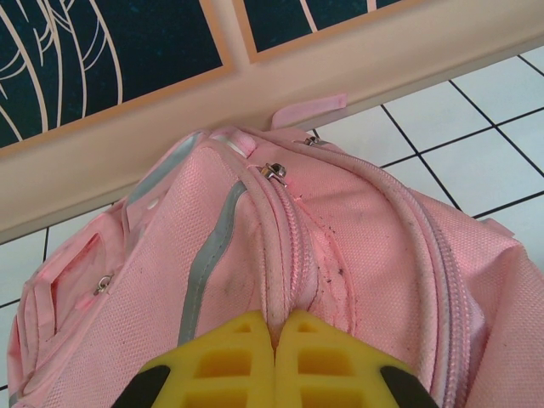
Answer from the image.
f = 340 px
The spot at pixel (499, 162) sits 38.0 centimeters from the camera.
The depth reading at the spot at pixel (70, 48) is 33.7 centimeters.
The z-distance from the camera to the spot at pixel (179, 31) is 35.4 centimeters.
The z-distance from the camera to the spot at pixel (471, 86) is 44.7 centimeters.
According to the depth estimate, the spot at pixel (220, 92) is 41.9 centimeters from the camera.
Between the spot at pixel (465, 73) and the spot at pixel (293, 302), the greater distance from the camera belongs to the spot at pixel (465, 73).
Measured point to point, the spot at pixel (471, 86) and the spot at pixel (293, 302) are 47.9 centimeters apart.
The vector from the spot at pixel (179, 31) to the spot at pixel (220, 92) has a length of 8.5 centimeters.
